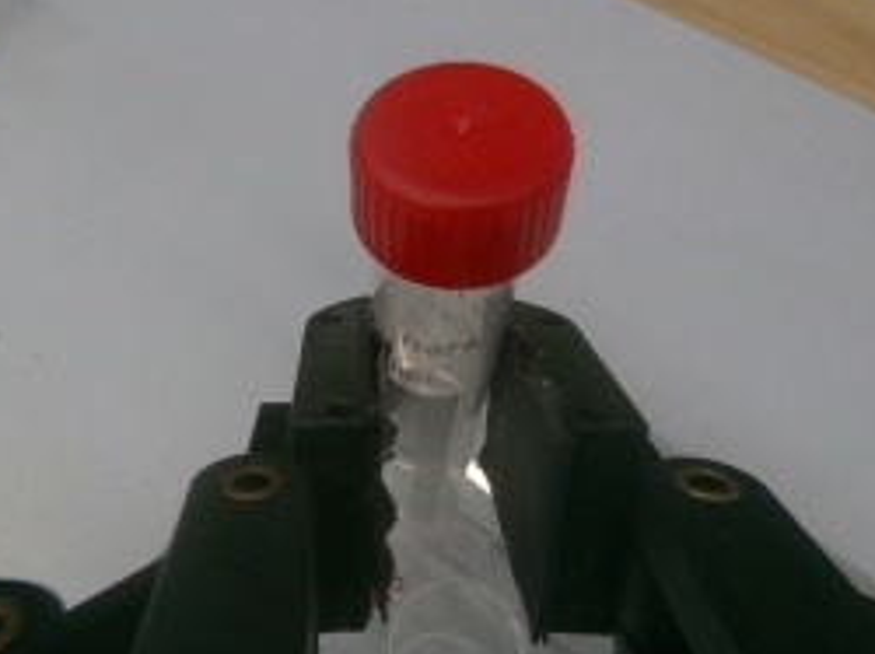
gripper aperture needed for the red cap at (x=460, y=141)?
Approximately 16 millimeters
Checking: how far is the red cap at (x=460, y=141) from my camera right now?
Approximately 57 millimeters
